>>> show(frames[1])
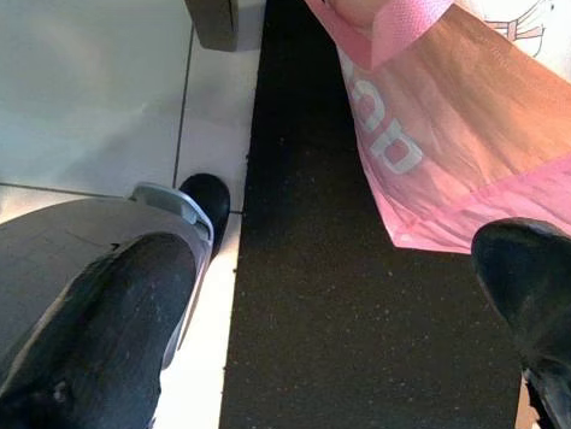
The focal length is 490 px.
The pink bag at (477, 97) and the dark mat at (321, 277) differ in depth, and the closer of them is the pink bag.
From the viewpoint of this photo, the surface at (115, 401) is 72 millimeters away.
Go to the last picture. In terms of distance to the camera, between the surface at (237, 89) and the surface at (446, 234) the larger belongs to the surface at (237, 89).
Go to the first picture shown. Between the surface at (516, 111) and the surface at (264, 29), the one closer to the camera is the surface at (516, 111).
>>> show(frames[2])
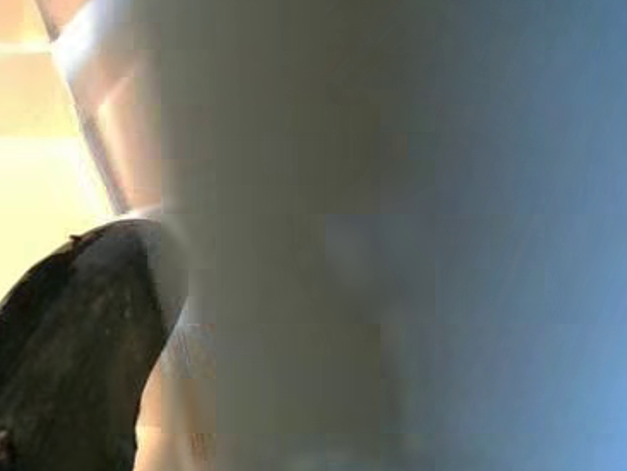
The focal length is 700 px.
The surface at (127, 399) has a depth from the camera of 82 millimeters.
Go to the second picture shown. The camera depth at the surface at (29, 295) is 73 millimeters.
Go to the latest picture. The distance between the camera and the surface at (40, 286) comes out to 74 millimeters.
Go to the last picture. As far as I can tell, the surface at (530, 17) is 44 millimeters from the camera.
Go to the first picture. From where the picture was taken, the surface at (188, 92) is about 587 millimeters away.
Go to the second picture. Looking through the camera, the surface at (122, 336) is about 79 millimeters away.
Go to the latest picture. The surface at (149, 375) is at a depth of 92 millimeters.
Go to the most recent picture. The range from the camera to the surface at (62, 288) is 74 millimeters.
